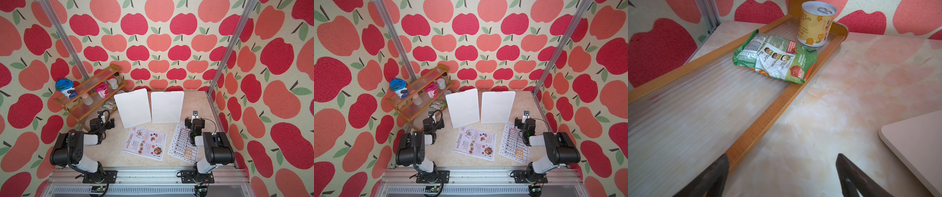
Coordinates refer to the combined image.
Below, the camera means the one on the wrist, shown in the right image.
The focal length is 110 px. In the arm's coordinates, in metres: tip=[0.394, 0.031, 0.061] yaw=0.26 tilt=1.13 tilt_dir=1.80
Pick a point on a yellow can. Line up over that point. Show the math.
Yellow can: at (814, 23)
Where the gripper would land: (780, 167)
Error right in the image ≈ 0.066 m
Error up in the image ≈ 0.231 m
Image right, in the arm's axes = (cos(yaw), sin(yaw)) = (cos(0.26), sin(0.26)) = (0.966, 0.257)
Image up, in the arm's axes = (-sin(yaw), cos(yaw)) = (-0.257, 0.966)
Move = error right · image right + error up · image up = 0.066 · (0.966, 0.257) + 0.231 · (-0.257, 0.966) = (0.004, 0.240) m
Target = tip + move = (0.394, 0.031) + (0.004, 0.240) = (0.398, 0.271) m
Distance to move = √(0.004² + 0.240²) = 0.240 m
Lined up before moving (within 0.02 m)? 0.240 ≥ 0.02, so no
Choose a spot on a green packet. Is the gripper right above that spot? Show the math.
Green packet: at (777, 56)
Where the gripper would land: (780, 167)
Error right in the image ≈ -0.009 m
Error up in the image ≈ 0.163 m
Image right, in the arm's axes = (cos(yaw), sin(yaw)) = (cos(0.26), sin(0.26)) = (0.966, 0.257)
Image up, in the arm's axes = (-sin(yaw), cos(yaw)) = (-0.257, 0.966)
Move = error right · image right + error up · image up = -0.009 · (0.966, 0.257) + 0.163 · (-0.257, 0.966) = (-0.051, 0.155) m
Target = tip + move = (0.394, 0.031) + (-0.051, 0.155) = (0.343, 0.186) m
Distance to move = √((-0.051)² + 0.155²) = 0.163 m
Lined up (within 0.02 m)? 0.163 ≥ 0.02, so no
